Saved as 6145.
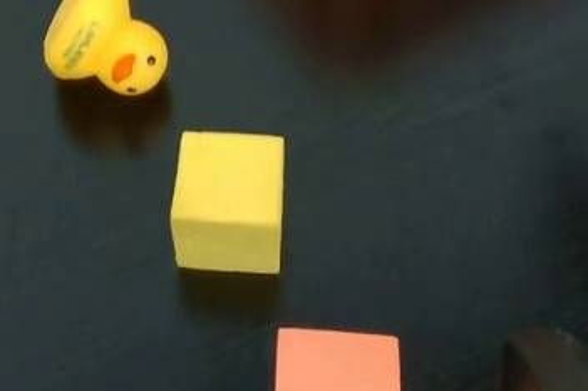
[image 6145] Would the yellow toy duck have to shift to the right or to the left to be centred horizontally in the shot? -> right
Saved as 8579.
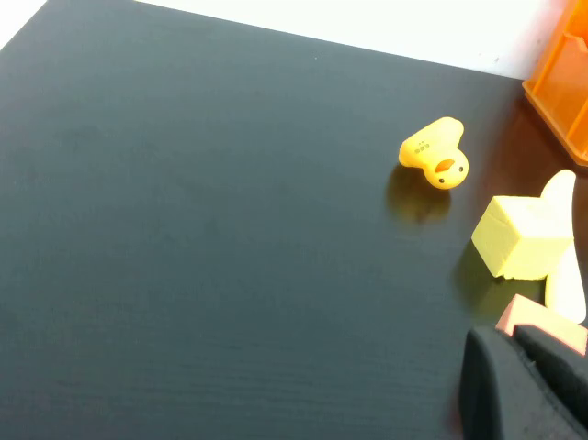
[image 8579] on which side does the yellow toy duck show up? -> right
